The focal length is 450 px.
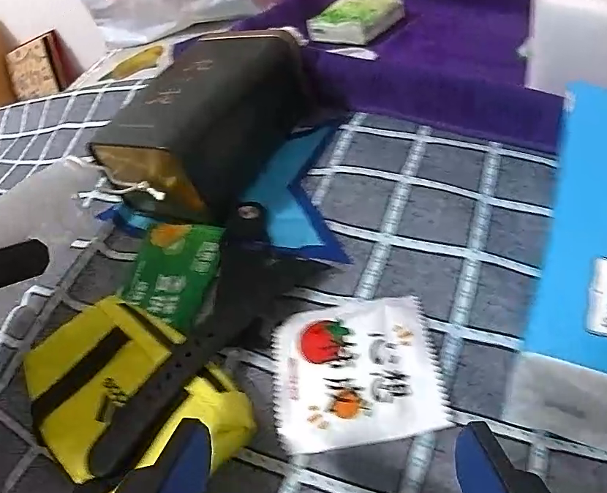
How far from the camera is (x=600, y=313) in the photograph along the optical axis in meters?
0.106

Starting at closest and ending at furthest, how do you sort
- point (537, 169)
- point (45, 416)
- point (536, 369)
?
point (536, 369) < point (45, 416) < point (537, 169)

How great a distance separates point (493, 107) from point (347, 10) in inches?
7.14

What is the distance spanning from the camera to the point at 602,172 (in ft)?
0.458

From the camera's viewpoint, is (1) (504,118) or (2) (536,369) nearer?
(2) (536,369)

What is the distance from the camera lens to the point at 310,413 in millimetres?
158

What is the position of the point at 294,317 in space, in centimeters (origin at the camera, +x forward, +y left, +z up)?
(19.4, 0.4, -3.1)

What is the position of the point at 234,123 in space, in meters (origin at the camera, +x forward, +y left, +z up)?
(0.232, 0.037, 0.066)

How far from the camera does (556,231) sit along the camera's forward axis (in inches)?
5.17

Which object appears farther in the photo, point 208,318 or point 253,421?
point 208,318

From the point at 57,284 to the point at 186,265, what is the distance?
93mm

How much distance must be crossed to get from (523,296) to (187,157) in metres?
0.167

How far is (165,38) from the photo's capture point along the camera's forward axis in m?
0.486

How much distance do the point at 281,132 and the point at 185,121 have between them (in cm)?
7.4

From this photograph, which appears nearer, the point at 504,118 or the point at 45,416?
the point at 45,416

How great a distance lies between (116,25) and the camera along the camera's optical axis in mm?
482

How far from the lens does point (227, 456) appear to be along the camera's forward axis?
6.01 inches

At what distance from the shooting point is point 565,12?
18.0 cm

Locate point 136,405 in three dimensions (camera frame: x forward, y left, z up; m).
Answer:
(0.157, 0.066, -0.059)

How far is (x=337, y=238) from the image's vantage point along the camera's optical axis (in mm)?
220

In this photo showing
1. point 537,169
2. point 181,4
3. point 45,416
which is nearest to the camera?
point 45,416

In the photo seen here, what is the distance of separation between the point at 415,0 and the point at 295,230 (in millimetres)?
301

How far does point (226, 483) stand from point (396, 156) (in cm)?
18.8
